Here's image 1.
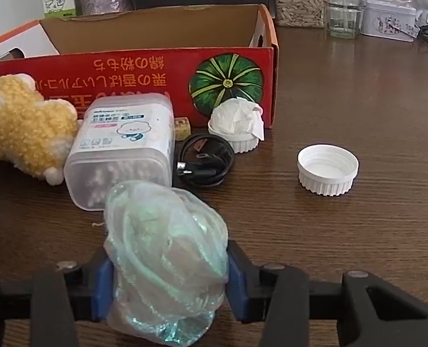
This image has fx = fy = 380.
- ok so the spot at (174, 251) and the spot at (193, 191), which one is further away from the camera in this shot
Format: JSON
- {"answer": "spot at (193, 191)"}
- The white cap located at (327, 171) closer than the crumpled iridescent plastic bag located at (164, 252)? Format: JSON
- {"answer": false}
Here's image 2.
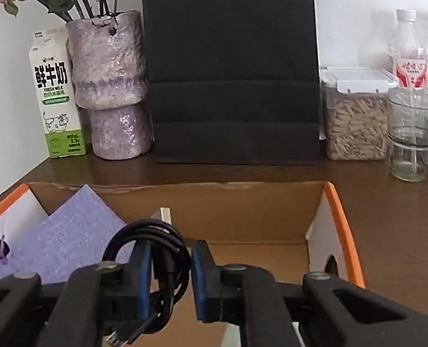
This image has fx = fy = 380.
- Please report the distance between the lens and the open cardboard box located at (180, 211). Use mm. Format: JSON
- {"answer_mm": 392}
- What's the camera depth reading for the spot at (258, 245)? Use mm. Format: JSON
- {"answer_mm": 397}
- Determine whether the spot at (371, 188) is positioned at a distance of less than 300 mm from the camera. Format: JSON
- {"answer": false}
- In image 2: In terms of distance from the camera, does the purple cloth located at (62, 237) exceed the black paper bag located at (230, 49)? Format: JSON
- {"answer": false}
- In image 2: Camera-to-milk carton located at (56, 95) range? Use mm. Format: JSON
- {"answer_mm": 626}
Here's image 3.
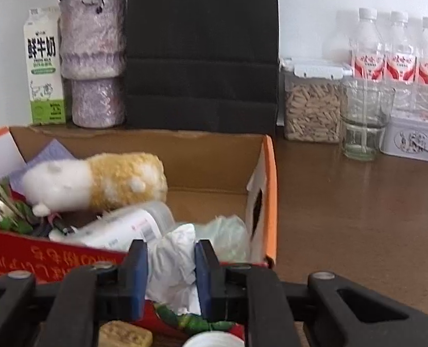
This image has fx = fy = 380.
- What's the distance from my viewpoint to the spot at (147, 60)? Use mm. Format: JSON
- {"answer_mm": 618}
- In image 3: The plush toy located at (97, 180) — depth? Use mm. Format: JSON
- {"answer_mm": 347}
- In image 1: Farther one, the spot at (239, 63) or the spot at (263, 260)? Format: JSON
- {"answer": "spot at (239, 63)"}
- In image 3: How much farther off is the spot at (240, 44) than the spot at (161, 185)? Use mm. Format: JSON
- {"answer_mm": 237}
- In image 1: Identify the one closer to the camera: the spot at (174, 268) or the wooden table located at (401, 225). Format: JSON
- {"answer": "spot at (174, 268)"}
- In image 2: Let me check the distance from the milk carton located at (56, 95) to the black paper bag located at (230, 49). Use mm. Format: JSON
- {"answer_mm": 317}
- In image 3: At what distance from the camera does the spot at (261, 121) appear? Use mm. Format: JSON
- {"answer_mm": 615}
